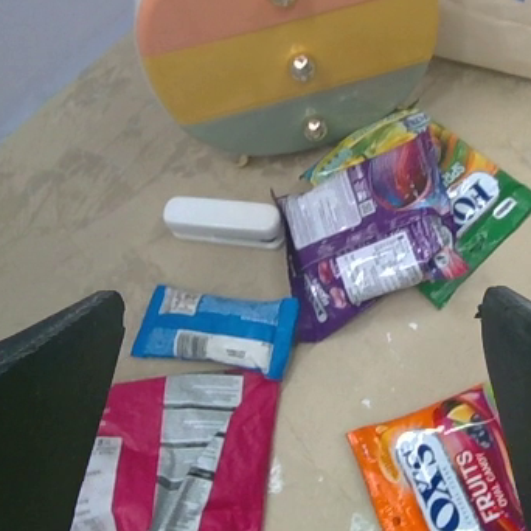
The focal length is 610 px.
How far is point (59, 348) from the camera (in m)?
0.112
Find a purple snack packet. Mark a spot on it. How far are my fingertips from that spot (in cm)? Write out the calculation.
Where the fingertips would meet: pixel (300, 302), depth ~ 14.8 cm
Purple snack packet: pixel (368, 235), depth ~ 48.5 cm
Ahead = object depth - fingertip depth = 48.5 - 14.8 = 33.7 cm
Right of the fingertips ~ 3.6 cm
Down from the fingertips ~ 0.3 cm
Distance = sqrt(ahead**2 + right**2 + down**2) = sqrt(33.7**2 + 3.6**2 + 0.3**2) = 33.9 cm
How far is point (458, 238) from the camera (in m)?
0.516
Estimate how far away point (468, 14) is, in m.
0.535
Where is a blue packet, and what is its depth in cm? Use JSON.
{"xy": [190, 326], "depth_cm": 48.7}
